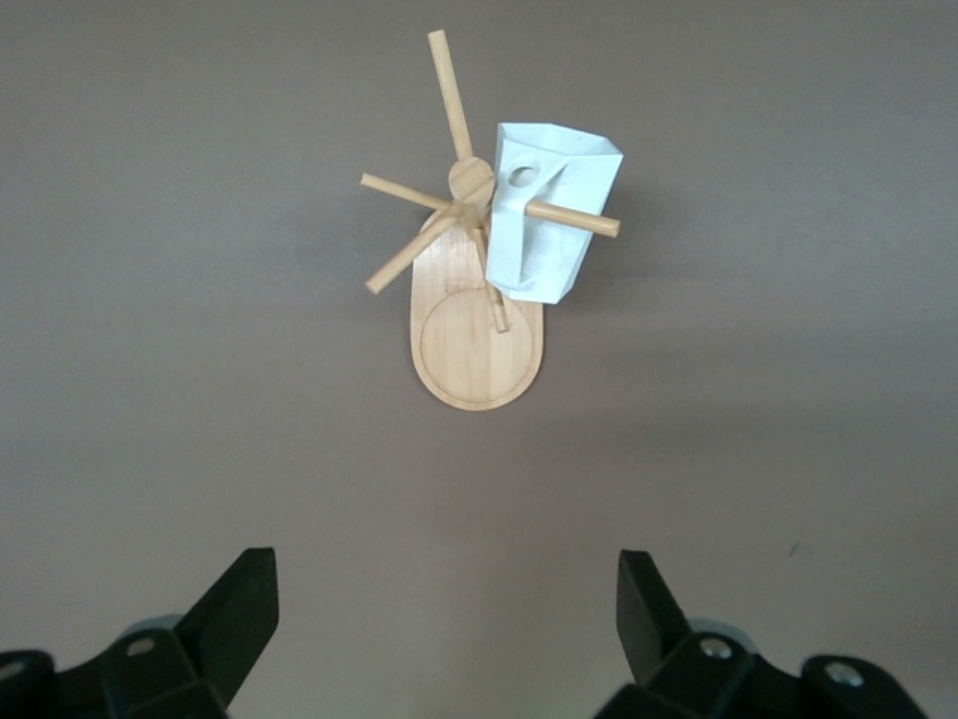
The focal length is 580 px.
**how far to the cup at (553, 225) from gripper tips in each direction
In inches, please. Tell me briefly.**
2.1 inches right, 5.2 inches up and 8.1 inches forward to get there.

